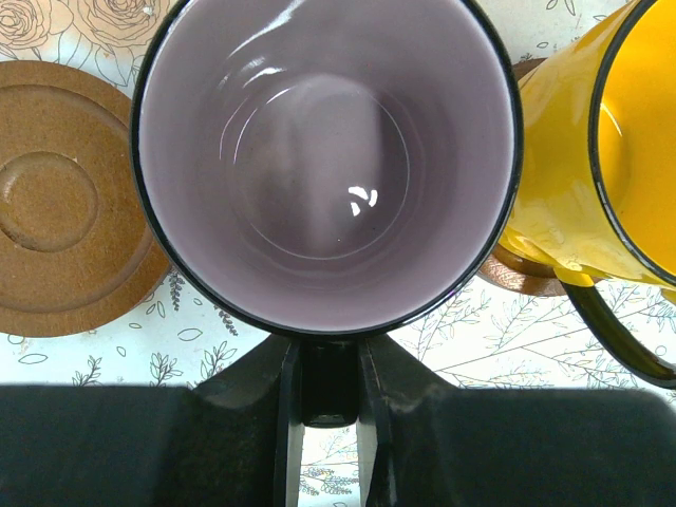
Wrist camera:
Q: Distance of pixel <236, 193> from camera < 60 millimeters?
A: No.
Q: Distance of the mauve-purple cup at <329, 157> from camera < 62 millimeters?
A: No.
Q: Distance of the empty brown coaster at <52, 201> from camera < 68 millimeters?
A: No.
